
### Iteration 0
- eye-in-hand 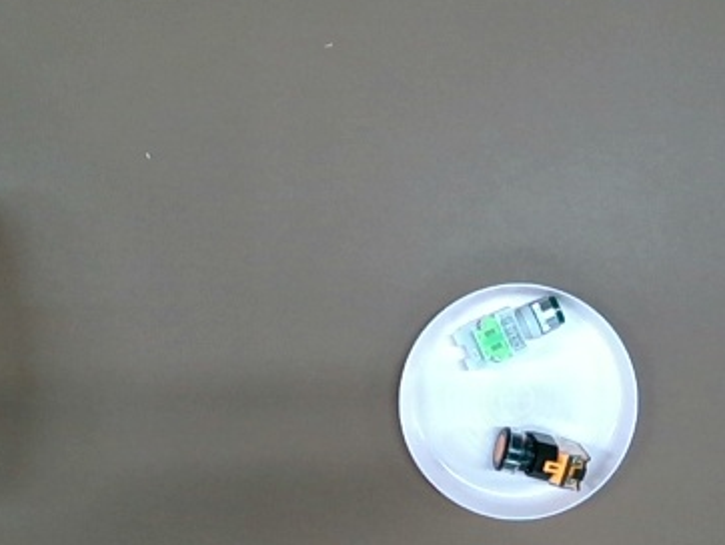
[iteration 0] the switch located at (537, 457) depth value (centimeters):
56.6

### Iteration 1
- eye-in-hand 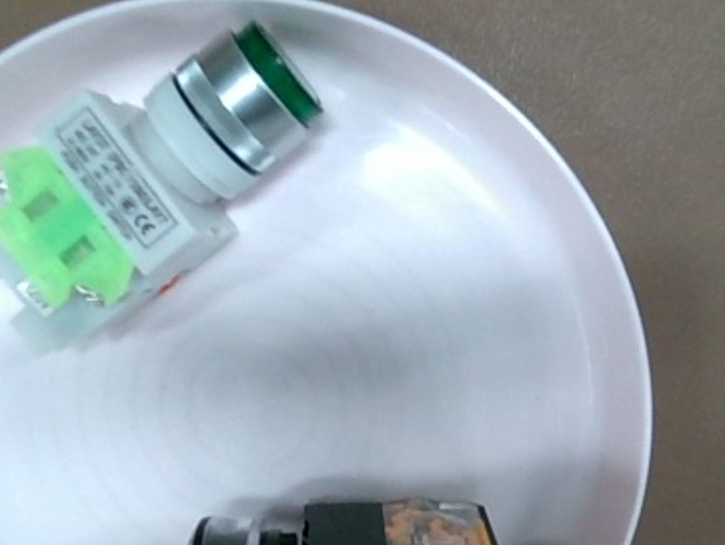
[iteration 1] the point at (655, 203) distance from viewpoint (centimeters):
17.6
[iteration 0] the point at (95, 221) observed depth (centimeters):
64.4
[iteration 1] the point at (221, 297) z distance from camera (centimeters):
19.0
